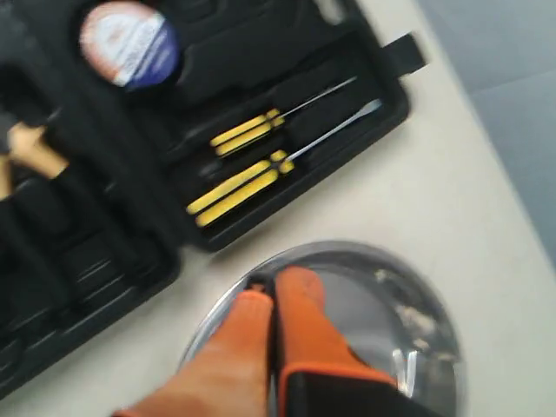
How far off is pixel column 95, row 286 from whoever took this picture?
=> 236mm
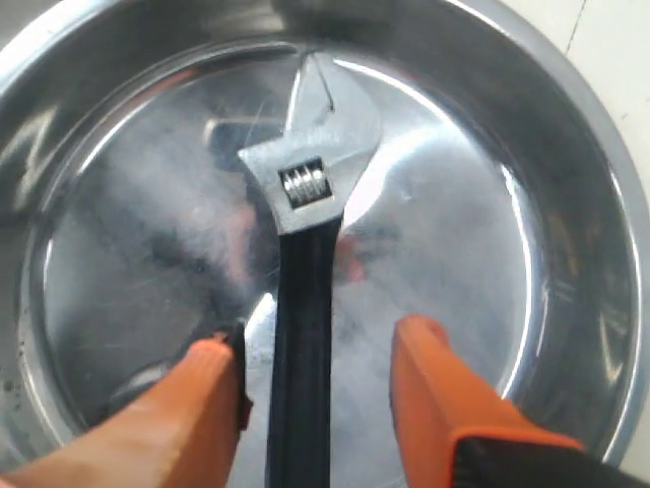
How far off is the steel bowl at column 599, row 203 from whoever took this picture?
=> 160mm
